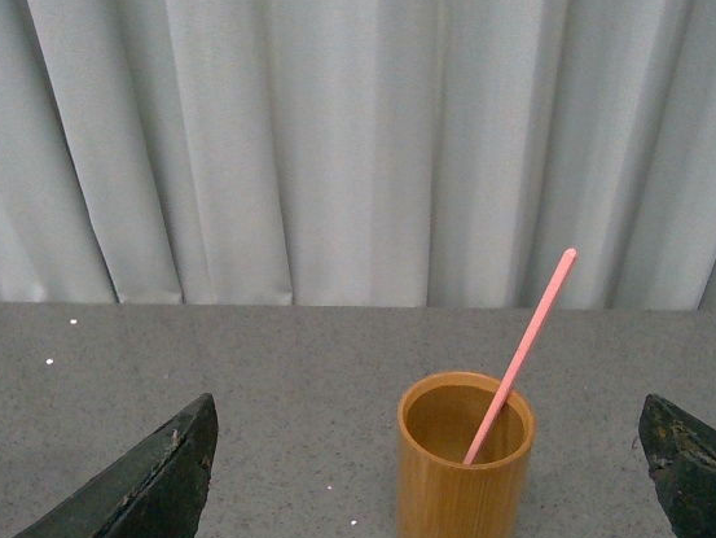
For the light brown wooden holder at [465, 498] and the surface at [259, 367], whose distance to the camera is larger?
The surface at [259, 367]

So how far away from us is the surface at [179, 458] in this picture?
0.082 metres

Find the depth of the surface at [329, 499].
0.406 metres

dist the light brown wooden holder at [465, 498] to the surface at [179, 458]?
0.242 metres

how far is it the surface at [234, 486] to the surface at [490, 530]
0.218 metres

